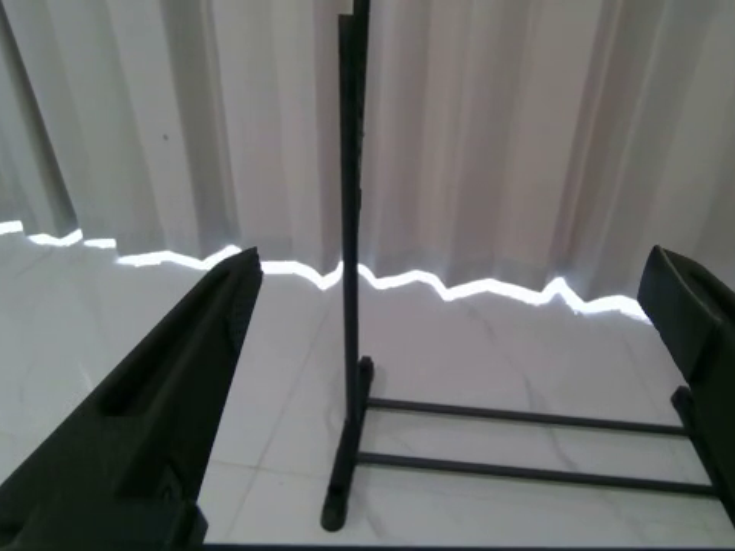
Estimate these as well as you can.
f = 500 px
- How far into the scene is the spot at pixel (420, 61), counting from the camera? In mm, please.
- ~1088 millimetres.
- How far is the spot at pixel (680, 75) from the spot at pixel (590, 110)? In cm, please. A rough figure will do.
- ~18 centimetres.
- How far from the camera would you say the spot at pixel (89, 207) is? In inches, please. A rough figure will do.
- ~58 inches.
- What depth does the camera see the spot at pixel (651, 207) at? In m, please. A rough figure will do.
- ~1.14 metres.
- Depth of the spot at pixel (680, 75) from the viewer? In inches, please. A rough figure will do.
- ~38 inches.
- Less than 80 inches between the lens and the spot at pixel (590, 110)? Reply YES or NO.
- YES.
